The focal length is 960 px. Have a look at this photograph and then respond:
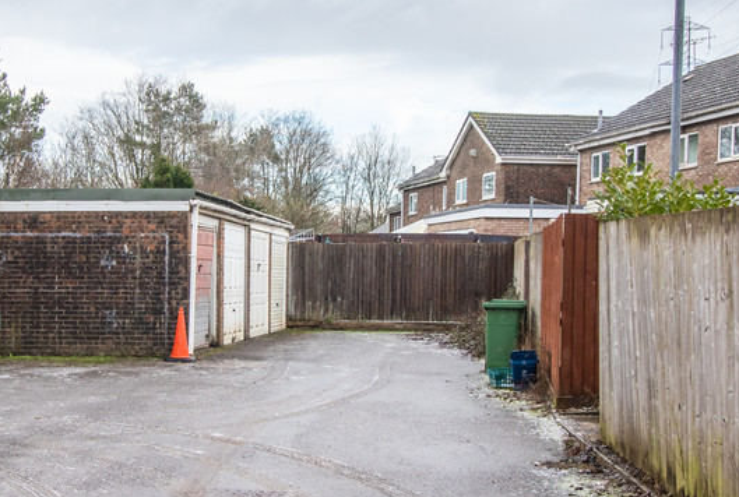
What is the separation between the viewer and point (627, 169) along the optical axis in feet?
34.9

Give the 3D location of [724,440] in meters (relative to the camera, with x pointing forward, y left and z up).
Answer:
(5.54, -1.92, -1.05)

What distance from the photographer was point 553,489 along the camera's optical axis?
7.06 m

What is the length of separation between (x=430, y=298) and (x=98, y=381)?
14414 millimetres

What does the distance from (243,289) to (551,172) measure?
835 inches

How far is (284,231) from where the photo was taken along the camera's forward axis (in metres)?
25.1

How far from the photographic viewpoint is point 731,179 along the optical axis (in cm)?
2846

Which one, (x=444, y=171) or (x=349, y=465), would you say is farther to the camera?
(x=444, y=171)

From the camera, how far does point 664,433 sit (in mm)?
6725

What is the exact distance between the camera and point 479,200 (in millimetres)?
39975

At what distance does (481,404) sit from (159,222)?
6.81 meters

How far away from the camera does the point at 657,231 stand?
22.8ft

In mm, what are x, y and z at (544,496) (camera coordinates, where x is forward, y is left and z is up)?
(6853, -1189, -1713)

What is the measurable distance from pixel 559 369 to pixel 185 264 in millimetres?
7414

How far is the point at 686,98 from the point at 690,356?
2694 cm

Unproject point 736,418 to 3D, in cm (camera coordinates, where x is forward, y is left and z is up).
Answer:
(535, -192, -89)

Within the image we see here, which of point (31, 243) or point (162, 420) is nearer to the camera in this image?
point (162, 420)

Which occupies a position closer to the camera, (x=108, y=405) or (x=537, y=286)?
(x=108, y=405)

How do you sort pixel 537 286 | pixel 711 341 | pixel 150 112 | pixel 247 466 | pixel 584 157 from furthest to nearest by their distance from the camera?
pixel 150 112 > pixel 584 157 > pixel 537 286 > pixel 247 466 > pixel 711 341

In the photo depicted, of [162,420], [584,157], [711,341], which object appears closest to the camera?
[711,341]

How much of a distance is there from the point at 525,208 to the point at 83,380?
26107mm

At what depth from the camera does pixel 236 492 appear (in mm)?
6607

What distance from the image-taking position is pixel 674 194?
9935 millimetres
